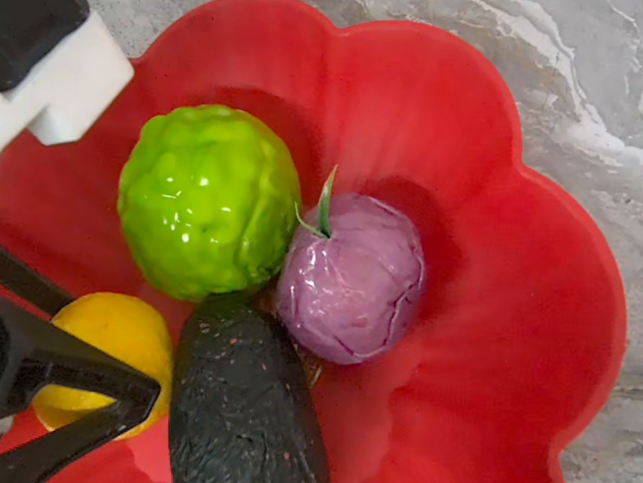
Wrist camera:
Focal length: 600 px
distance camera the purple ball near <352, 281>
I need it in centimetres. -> Around 20.0 cm.
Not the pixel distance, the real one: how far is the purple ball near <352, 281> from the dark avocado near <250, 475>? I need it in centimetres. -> My estimate is 6.6 cm.
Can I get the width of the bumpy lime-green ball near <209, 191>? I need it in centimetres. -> My estimate is 6.6 cm.
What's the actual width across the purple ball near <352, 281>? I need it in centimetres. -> My estimate is 4.7 cm.
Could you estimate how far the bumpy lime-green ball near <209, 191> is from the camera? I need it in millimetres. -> Roughly 206 mm.
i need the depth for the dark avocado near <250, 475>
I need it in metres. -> Approximately 0.184 m.
